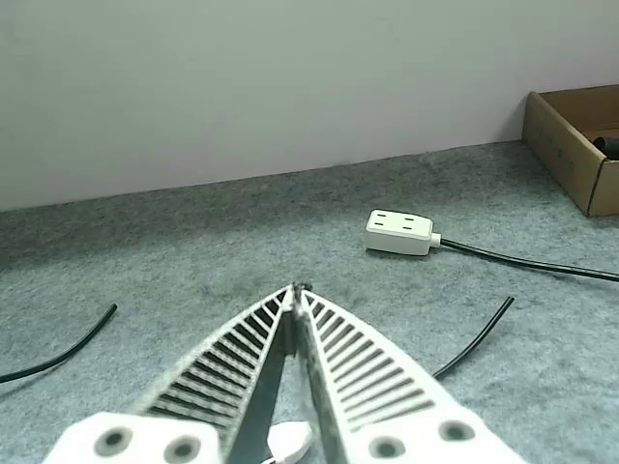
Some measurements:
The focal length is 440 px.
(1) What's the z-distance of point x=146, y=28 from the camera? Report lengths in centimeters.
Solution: 38.7 cm
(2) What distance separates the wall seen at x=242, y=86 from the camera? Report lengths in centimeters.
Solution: 42.0 cm
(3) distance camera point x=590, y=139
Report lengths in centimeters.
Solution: 43.9 cm
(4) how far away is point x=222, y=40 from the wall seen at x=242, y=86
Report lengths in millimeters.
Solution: 44 mm
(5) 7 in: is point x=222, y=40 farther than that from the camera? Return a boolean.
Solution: true
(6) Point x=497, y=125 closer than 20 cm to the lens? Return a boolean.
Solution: false
